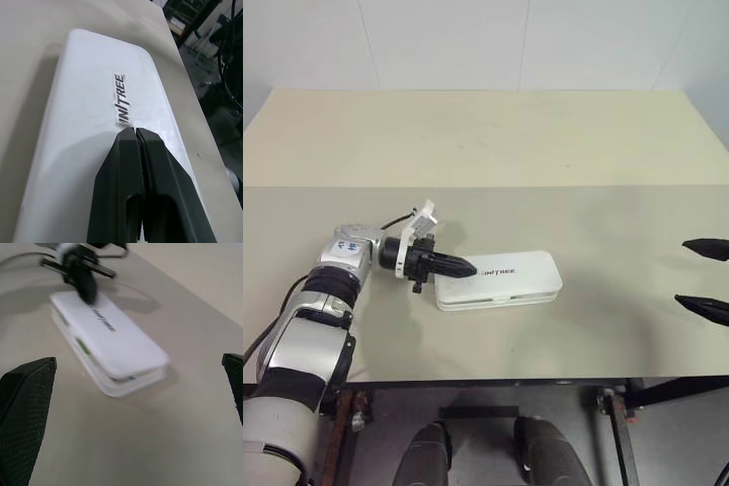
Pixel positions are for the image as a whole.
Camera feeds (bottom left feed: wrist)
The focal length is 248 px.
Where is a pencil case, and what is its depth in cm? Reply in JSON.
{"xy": [118, 347], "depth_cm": 30.7}
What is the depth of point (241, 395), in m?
0.087
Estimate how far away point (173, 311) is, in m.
0.433
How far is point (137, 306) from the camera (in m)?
0.435
